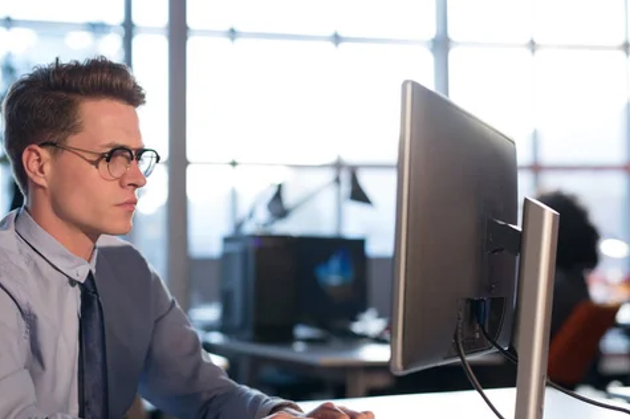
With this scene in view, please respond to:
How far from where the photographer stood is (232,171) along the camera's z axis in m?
8.68

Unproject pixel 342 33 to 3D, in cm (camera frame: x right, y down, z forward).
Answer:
(26, -167, 911)

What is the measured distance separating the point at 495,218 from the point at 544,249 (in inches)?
3.2

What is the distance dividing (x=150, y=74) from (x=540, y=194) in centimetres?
487

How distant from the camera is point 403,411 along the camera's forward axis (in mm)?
1891

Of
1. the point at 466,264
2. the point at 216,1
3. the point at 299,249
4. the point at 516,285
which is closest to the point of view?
the point at 466,264

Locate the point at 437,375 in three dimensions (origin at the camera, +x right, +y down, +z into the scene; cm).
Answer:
(51, 69, 397)

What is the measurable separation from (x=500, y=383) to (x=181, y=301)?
158 inches

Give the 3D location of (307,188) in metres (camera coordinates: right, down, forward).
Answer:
(-0.08, -0.19, 9.05)

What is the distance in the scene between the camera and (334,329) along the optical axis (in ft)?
14.4

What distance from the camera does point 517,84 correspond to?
9.71 m

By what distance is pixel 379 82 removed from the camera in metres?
9.24

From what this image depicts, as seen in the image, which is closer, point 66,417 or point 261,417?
point 66,417

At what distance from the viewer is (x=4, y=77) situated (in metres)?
7.68

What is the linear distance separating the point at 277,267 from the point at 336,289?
0.29 m

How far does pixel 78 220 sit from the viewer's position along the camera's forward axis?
5.19 ft

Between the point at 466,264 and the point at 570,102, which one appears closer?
the point at 466,264

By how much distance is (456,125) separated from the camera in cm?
122

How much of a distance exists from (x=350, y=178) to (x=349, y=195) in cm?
9

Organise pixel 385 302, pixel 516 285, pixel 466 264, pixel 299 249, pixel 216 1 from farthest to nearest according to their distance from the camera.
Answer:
1. pixel 216 1
2. pixel 385 302
3. pixel 299 249
4. pixel 516 285
5. pixel 466 264

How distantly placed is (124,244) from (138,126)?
0.30 m

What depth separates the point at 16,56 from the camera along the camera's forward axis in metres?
7.91

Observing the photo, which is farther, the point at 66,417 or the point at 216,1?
the point at 216,1
